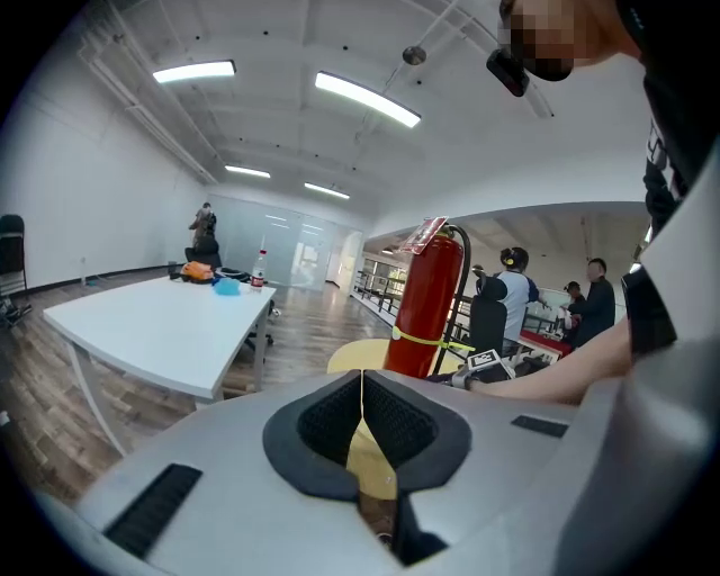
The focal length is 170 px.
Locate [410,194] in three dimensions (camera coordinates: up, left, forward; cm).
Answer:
(225.7, -116.5, 370.7)

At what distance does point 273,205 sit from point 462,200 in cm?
505.8

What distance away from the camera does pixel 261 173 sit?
138.42 inches

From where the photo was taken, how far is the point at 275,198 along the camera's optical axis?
461.4cm

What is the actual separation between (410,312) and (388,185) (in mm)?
5261

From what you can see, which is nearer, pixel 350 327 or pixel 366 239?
pixel 350 327

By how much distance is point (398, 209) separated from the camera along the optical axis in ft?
13.461

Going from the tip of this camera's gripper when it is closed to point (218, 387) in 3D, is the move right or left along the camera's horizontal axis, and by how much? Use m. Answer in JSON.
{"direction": "left", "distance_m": 0.272}

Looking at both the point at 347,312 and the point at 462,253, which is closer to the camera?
the point at 462,253

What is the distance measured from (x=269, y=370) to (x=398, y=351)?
1414 millimetres

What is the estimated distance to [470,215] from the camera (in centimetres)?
213.3

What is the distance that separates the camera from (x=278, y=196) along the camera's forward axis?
463.4 centimetres

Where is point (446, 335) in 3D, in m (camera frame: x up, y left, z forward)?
(-0.117, -0.205, 0.381)

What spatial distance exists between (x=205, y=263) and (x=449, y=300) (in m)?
1.873

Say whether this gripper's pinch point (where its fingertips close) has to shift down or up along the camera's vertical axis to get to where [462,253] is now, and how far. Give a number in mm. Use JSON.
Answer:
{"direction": "up", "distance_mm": 139}

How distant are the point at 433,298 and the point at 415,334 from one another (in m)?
0.097

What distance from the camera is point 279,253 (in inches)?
193.33

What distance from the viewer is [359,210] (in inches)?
215.61

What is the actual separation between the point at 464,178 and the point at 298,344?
3.497 metres

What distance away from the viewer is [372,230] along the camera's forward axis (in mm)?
5430

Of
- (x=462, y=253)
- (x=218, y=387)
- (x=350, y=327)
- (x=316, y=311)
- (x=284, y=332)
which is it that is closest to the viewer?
(x=218, y=387)

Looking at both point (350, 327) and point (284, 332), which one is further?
point (350, 327)

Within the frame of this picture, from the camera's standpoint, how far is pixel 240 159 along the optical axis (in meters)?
3.689

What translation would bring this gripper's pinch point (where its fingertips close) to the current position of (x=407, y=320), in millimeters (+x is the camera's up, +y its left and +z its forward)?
(-27, -107, 299)

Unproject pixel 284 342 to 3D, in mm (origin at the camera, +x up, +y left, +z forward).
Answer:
(-656, 925, 1879)

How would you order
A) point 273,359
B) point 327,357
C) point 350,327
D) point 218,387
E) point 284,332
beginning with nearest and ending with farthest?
point 218,387 < point 273,359 < point 327,357 < point 284,332 < point 350,327

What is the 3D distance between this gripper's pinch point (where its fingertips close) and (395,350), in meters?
0.342
